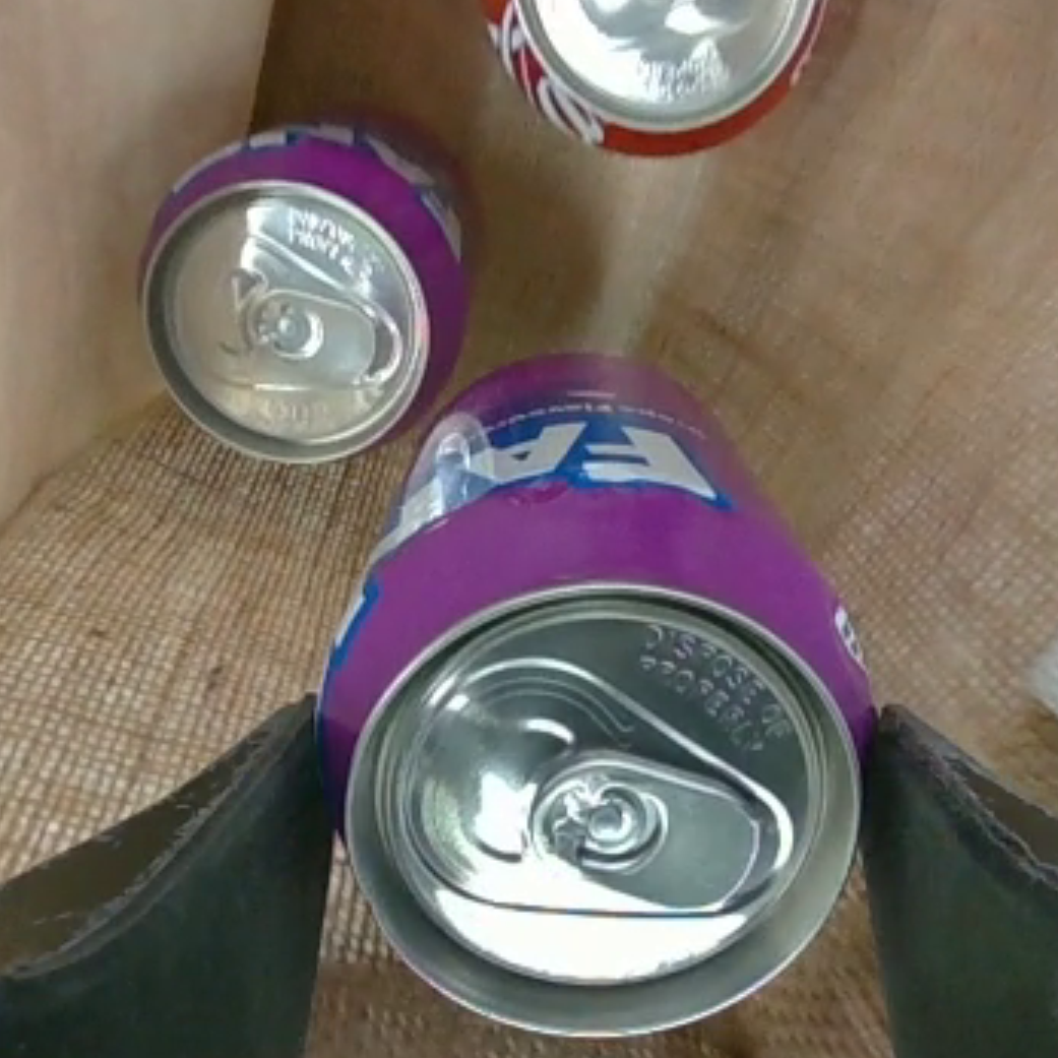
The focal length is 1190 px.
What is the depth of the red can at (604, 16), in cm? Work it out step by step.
Actual span: about 6.1 cm
Edge pixels: (486, 16), (821, 16)
Span in the image = 821 - 486 = 335 px
Depth = focal length * actual span / span in the image = 1190 * 6.1 / 335 = 21.7 cm
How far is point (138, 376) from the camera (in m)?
0.268
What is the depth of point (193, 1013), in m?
0.092
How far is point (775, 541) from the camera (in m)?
0.129
